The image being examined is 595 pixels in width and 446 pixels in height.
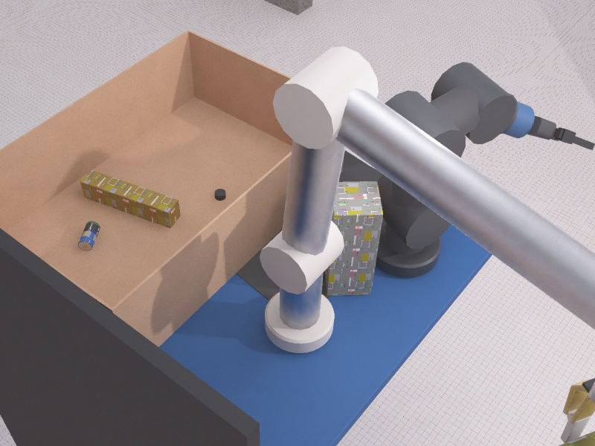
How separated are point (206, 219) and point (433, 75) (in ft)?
6.20

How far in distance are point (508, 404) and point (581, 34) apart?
6.379 feet

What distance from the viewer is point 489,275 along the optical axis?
7.652 feet

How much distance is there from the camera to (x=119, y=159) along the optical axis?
1521 mm

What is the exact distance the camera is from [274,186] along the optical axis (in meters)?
1.30

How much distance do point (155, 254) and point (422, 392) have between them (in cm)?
100.1

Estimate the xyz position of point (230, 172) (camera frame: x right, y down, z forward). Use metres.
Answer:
(-0.135, -0.101, 1.502)

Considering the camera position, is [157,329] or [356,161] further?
[356,161]

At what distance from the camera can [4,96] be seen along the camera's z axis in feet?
9.47

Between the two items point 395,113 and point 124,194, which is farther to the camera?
point 124,194

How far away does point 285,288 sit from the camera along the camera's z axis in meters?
1.11

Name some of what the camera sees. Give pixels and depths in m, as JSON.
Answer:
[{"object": "battery", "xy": [88, 236], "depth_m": 1.342}]

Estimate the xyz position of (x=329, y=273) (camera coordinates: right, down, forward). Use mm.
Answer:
(53, 85, 1255)

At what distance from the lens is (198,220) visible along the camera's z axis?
4.625 feet

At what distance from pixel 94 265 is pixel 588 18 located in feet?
9.27

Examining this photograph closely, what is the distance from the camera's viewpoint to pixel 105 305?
1.06 metres

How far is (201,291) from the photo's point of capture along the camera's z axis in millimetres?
1252

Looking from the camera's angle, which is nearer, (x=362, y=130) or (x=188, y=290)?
(x=362, y=130)
